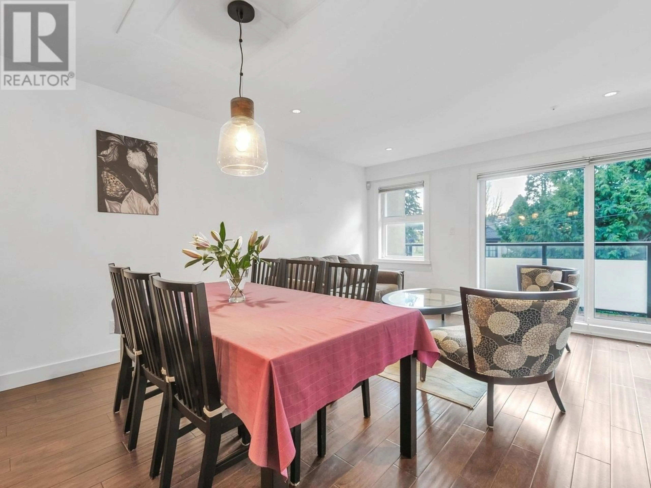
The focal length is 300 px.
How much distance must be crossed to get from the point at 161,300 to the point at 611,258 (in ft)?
14.8

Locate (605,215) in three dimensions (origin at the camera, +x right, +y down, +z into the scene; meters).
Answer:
(3.23, -0.32, 3.42)

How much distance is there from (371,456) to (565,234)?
3.71 m

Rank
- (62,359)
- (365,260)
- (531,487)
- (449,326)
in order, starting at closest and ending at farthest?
(531,487), (62,359), (449,326), (365,260)

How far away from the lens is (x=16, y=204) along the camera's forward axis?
2.25 metres

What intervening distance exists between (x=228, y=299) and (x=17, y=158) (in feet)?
6.70

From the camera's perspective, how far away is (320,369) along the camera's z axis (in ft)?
3.51

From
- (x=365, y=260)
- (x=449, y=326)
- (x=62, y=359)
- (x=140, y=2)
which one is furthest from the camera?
(x=365, y=260)

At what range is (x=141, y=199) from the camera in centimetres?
282

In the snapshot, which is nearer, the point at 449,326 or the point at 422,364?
the point at 422,364

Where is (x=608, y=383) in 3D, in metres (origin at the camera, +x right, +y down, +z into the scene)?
(2.17, 1.07, 2.27)

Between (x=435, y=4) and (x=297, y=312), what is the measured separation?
6.21ft

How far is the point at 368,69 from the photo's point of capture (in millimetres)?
2322

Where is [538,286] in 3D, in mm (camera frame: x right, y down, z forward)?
(2129, 425, 2953)

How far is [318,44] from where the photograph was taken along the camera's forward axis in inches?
79.5

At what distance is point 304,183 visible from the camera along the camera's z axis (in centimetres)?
440

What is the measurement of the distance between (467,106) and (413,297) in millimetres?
2015

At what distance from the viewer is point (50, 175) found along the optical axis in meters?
2.38

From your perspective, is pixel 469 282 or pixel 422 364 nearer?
pixel 422 364

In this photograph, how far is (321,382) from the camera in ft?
3.51

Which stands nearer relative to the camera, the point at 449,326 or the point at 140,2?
the point at 140,2

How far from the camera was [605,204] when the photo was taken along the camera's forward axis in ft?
11.2

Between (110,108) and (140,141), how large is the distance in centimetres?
33
